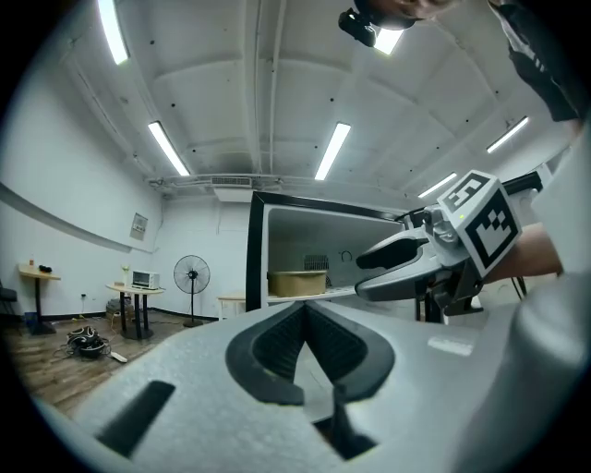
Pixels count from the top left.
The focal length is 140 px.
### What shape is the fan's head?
The fan's head is round.

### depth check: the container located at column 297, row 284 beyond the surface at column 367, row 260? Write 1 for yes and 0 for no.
1

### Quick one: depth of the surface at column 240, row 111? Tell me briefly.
Roughly 5.7 ft.

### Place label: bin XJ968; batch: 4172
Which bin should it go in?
It should go in bin XJ968.

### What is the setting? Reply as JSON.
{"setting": "indoor room", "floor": "wood-look", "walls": "white"}

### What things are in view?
In view are gripper jaws, another gripper with black and white markers, an open box-like appliance with a tan container inside, a standing fan, small tables and ceiling lights.

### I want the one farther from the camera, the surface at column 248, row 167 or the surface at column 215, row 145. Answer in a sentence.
The farther one is the surface at column 248, row 167.

